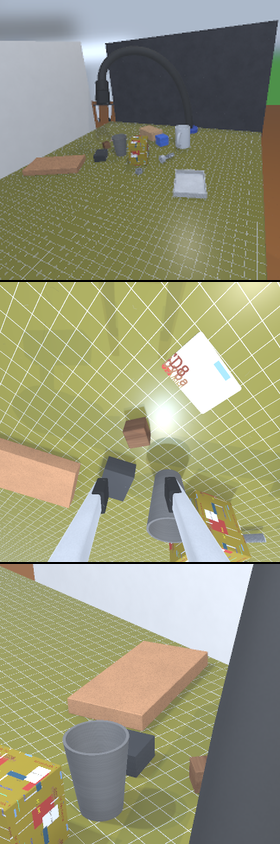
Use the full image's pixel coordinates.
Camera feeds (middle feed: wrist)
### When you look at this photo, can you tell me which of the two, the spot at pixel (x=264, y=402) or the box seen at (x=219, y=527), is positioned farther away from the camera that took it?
The box seen at (x=219, y=527)

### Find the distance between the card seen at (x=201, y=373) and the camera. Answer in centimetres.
20.3 centimetres

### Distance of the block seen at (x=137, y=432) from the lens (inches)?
8.7 inches

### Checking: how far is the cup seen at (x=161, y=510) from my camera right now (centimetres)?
22.5 centimetres

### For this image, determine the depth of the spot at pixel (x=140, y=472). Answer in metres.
0.304 metres

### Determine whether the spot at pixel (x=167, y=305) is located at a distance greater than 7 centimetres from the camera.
Yep

